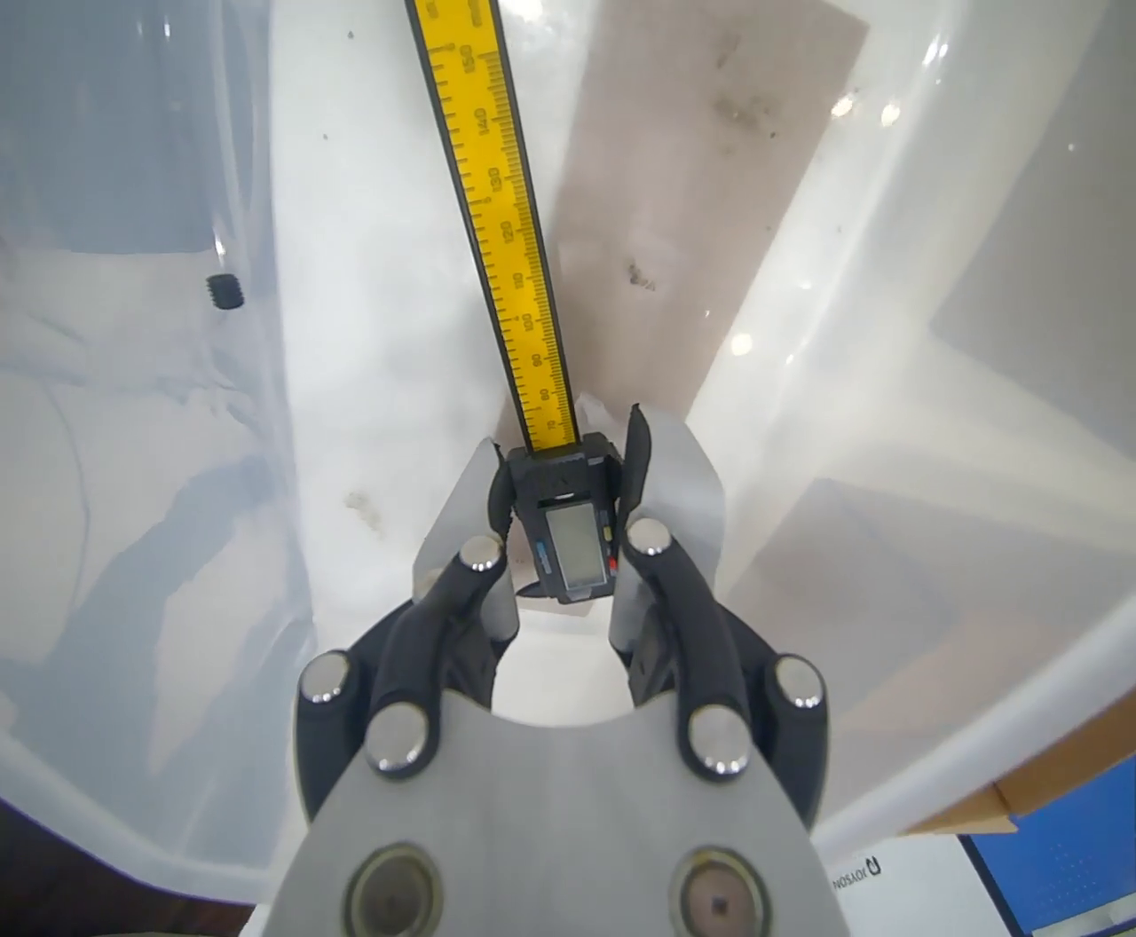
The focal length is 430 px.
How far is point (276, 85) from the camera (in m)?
0.086
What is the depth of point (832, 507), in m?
0.153
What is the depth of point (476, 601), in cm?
8.1
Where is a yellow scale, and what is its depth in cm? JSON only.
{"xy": [459, 37], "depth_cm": 7.0}
